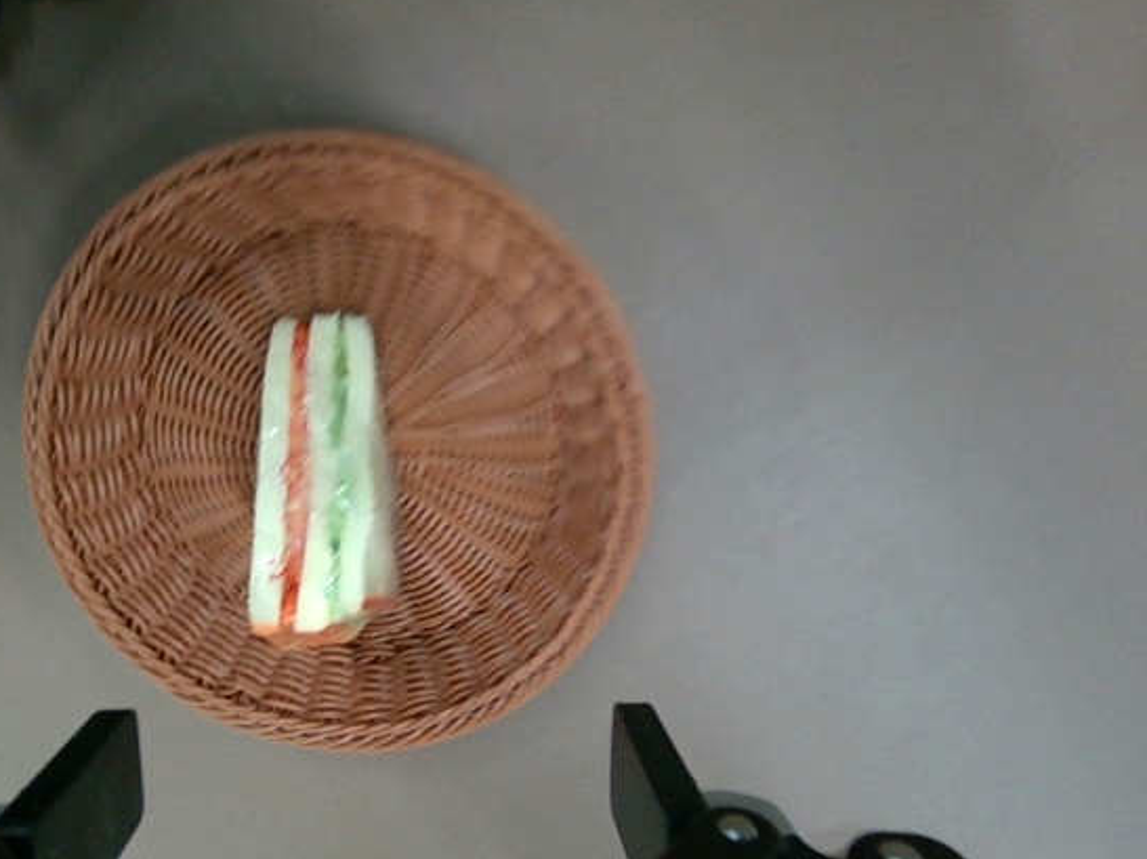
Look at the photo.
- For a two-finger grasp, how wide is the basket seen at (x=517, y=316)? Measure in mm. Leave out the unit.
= 297
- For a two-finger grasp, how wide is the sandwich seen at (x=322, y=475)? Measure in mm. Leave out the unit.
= 63
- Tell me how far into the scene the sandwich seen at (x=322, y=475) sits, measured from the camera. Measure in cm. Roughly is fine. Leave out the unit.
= 36
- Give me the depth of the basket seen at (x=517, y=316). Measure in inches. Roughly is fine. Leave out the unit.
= 16
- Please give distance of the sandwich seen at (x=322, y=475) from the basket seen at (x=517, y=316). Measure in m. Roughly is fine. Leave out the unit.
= 0.12
